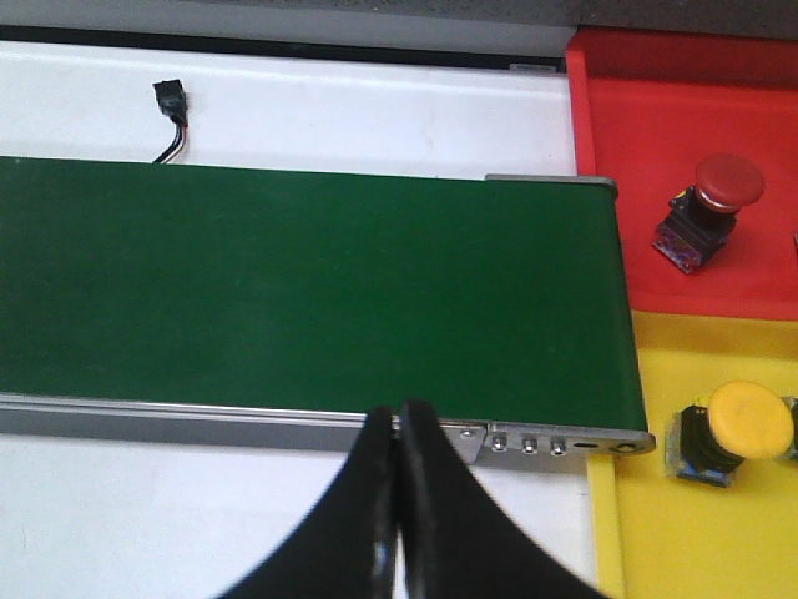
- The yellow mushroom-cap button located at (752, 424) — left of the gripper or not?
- no
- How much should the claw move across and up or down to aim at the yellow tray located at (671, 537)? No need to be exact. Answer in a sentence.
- Jog 14 centimetres right and 17 centimetres down.
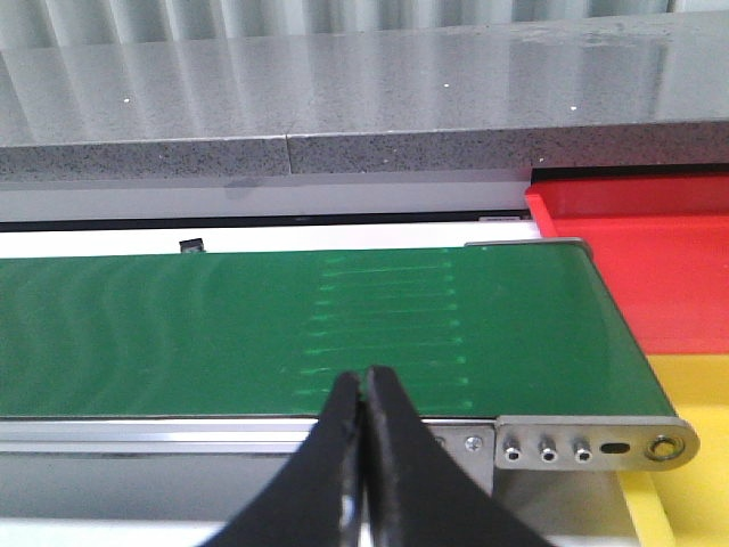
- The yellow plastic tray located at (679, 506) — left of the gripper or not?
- no
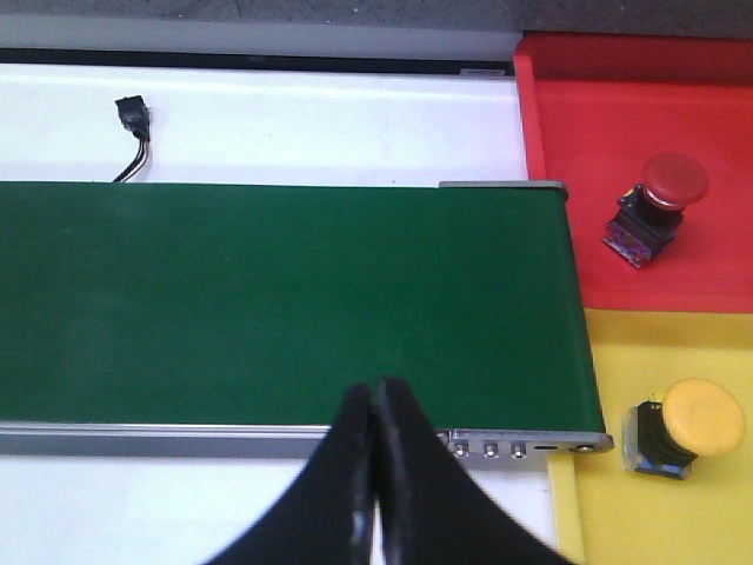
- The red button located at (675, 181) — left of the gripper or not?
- no
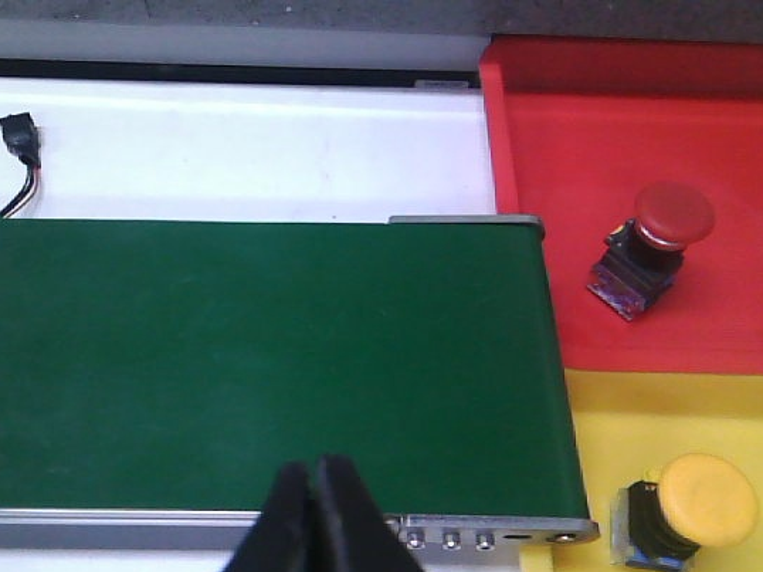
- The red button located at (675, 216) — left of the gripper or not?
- no
